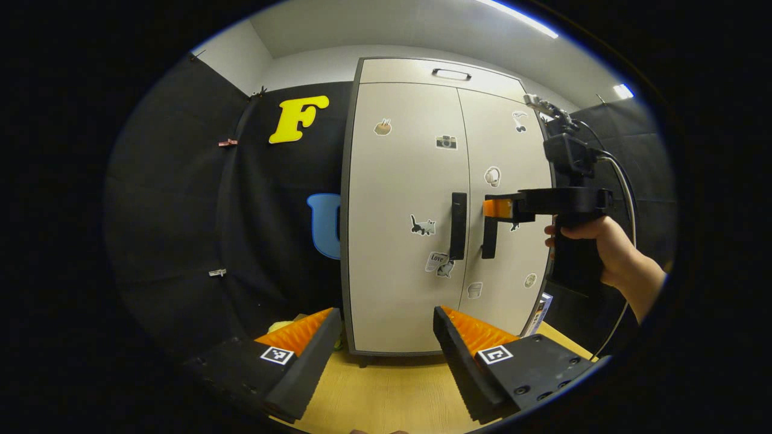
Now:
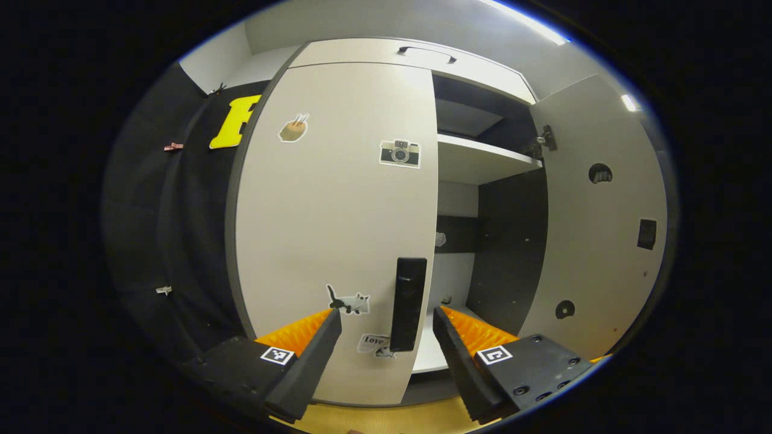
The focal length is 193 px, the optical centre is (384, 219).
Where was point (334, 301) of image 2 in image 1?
[414, 227]
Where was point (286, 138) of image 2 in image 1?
[380, 133]
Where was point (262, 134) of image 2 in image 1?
[360, 130]
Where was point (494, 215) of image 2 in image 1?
hidden
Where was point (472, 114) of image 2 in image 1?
hidden
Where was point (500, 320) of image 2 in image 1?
hidden
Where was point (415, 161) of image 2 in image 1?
[454, 148]
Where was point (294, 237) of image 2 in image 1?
[391, 188]
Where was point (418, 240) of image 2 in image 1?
[460, 189]
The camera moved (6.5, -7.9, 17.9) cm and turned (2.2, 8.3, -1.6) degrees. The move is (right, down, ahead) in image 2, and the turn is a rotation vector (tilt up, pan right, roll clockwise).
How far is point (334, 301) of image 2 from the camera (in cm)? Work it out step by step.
Same point in image 1: (414, 227)
Lens distortion: too large to triangulate
Estimated depth ≈ 21.1 cm
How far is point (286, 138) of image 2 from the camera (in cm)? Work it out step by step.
Same point in image 1: (380, 133)
Lens distortion: too large to triangulate
Estimated depth ≈ 20.3 cm
